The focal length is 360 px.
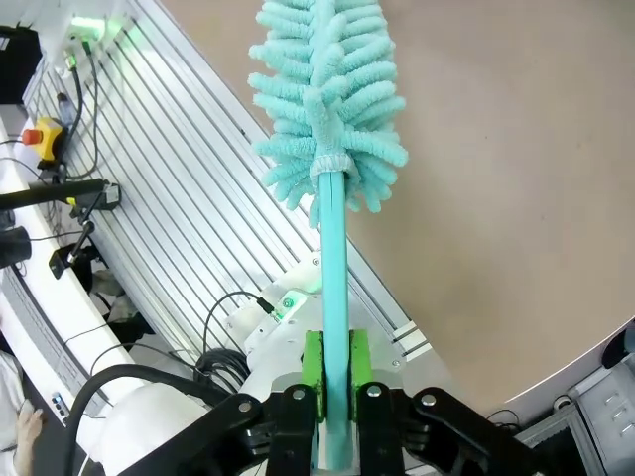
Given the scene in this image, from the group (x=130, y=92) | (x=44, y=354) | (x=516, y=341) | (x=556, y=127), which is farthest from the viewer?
(x=44, y=354)

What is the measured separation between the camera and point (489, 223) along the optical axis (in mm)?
339

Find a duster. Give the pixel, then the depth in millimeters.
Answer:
(327, 110), 126 millimeters

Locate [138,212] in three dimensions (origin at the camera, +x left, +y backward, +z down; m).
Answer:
(0.321, -0.640, -0.067)

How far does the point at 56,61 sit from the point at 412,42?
654mm

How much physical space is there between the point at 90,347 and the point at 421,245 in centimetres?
66.1

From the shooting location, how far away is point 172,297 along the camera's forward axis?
0.659 meters

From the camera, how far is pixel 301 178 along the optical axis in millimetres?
147

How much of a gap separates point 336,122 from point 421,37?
270 millimetres

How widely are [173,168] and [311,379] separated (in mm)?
559

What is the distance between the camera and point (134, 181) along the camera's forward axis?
62.7cm

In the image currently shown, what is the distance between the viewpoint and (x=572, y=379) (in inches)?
41.88

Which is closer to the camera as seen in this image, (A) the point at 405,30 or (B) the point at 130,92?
(A) the point at 405,30

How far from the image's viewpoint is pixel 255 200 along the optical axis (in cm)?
55.8

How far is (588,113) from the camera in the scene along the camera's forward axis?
10.42 inches

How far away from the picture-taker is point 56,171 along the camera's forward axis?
65.5 cm

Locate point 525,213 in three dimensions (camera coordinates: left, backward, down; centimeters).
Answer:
(-22.2, -32.1, -3.5)

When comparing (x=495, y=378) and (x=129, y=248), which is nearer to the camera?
(x=495, y=378)
